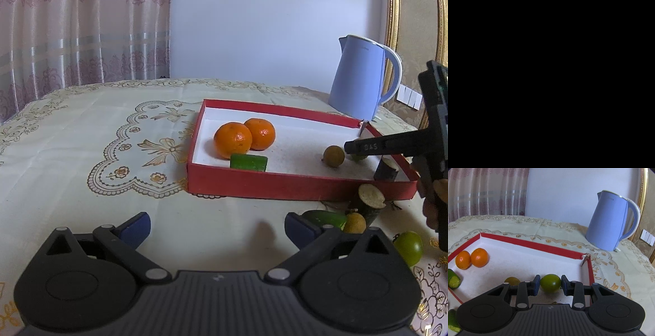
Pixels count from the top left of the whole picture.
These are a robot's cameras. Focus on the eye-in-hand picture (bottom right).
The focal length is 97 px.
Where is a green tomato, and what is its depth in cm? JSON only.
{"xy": [550, 283], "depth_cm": 12.9}
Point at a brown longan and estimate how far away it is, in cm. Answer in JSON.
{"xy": [512, 281], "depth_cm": 14.1}
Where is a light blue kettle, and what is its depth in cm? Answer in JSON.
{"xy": [610, 222], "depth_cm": 29.3}
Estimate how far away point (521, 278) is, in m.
0.178
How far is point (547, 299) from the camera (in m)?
0.152
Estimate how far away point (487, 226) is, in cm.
35.5
